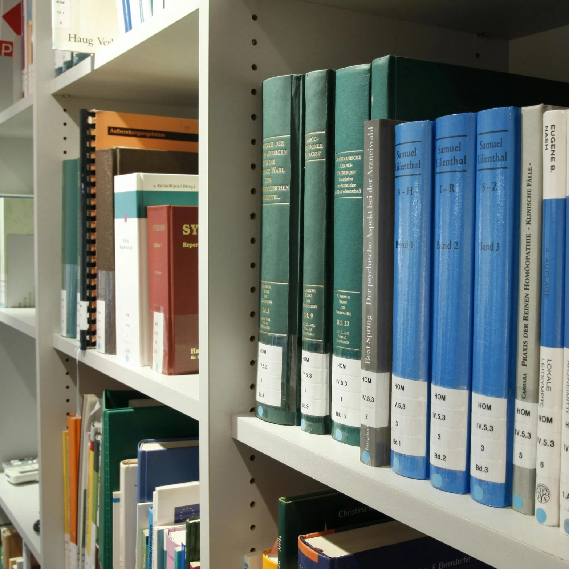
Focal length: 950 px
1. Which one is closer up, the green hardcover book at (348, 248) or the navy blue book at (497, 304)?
The navy blue book.
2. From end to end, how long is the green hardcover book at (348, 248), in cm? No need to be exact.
25 centimeters.
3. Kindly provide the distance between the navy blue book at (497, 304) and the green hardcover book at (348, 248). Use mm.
137 millimeters.
